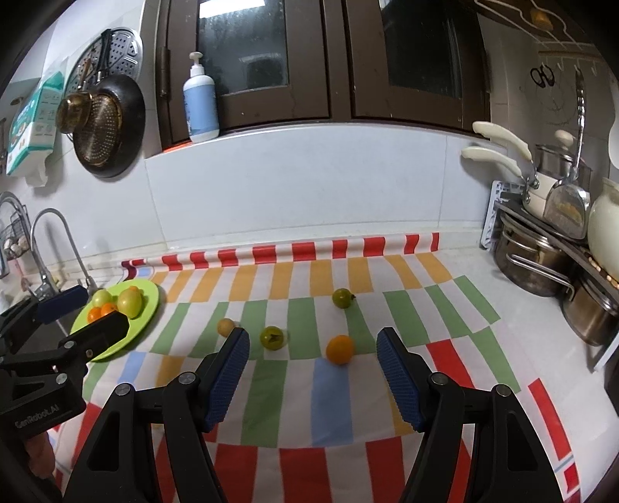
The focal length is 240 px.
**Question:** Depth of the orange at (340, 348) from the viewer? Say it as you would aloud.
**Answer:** Ten inches.

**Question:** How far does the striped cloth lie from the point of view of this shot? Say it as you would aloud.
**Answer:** Eight inches.

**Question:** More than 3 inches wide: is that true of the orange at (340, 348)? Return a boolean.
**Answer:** False

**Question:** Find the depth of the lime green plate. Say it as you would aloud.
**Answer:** Fifteen inches.

